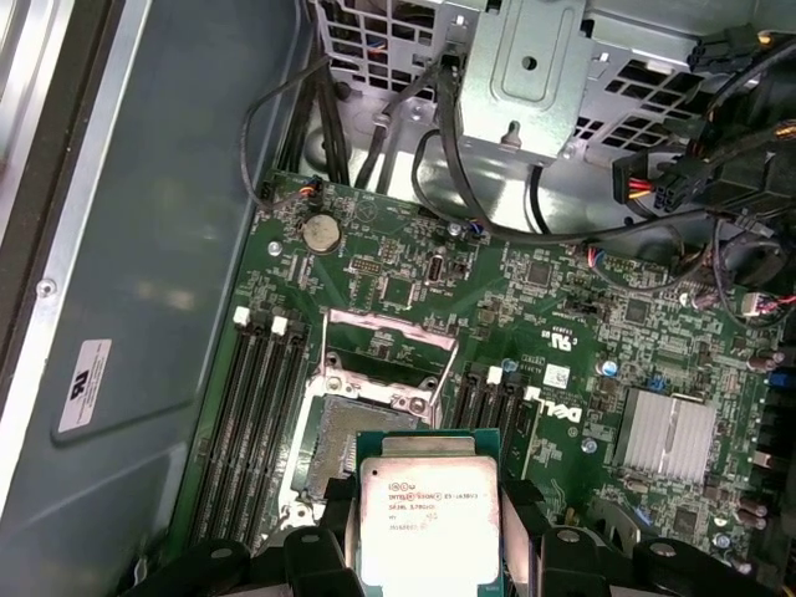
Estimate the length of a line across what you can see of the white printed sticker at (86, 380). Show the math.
Real size ≈ 3.1 cm
Edges: (72, 430), (98, 339)
Apparent size = √((98 - 72)² + (430 - 339)²) = 95 px
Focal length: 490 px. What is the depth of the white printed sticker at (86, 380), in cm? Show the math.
Distance from the camera = focal length × real size / apparent size = 490 × 3.1 / 95 = 16.0 cm
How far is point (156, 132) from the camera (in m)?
0.158
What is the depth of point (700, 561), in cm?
9.7
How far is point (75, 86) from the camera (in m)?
0.126
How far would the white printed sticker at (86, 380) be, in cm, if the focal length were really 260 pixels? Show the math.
Distance from the camera = focal length × real size / apparent size = 260 × 3.1 / 95 = 8.5 cm
